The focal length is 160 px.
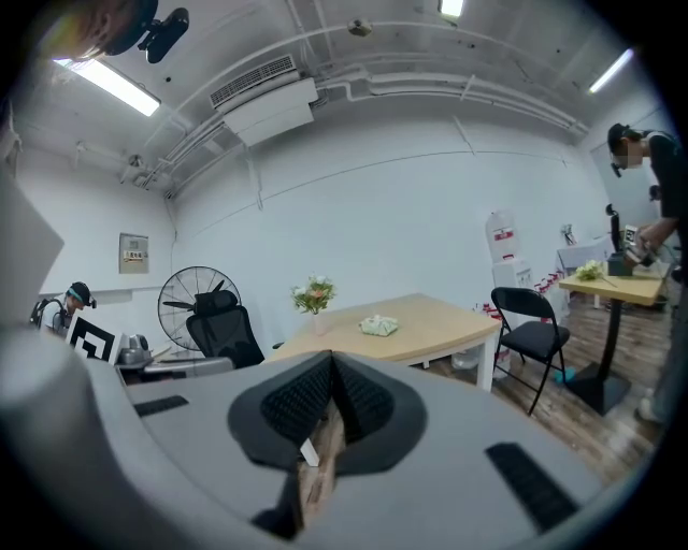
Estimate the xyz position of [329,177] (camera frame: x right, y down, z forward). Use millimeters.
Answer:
(-79, -1029, 1568)

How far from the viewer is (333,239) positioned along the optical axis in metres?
1.549

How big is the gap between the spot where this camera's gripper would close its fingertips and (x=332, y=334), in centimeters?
80.2

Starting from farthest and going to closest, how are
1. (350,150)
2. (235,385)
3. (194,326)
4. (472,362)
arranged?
(350,150)
(472,362)
(194,326)
(235,385)

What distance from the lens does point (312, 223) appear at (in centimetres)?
158.8

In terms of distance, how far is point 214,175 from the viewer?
183.3 centimetres

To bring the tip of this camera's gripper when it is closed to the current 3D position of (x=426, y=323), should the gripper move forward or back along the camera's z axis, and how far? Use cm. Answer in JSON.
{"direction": "forward", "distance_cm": 57.0}

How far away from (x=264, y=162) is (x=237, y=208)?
68.4 centimetres

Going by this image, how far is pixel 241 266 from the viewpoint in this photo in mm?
1728

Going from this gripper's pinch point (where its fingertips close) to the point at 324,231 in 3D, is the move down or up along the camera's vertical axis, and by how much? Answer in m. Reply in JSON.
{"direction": "up", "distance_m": 0.481}

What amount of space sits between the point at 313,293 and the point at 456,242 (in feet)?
4.737

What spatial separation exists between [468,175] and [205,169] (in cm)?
341.5

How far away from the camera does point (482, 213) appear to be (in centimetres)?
129.5

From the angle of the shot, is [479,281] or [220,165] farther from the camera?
[220,165]

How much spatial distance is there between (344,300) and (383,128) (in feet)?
6.604

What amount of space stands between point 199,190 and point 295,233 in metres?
1.925

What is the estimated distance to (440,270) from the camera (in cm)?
137.8

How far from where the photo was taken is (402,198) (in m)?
1.443

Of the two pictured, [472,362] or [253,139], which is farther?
[253,139]

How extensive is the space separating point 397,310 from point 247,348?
113.6 centimetres

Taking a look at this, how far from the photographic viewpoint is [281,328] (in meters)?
1.634

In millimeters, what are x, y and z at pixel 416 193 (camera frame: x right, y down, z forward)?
(792, -805, 1420)

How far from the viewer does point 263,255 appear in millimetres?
1675

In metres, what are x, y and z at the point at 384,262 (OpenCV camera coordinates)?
(0.439, -0.112, 1.467)

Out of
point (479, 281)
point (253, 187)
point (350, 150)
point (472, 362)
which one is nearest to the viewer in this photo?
point (472, 362)

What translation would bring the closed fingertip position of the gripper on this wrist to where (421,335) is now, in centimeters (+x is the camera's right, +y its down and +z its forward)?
(34.6, 19.1, 47.5)
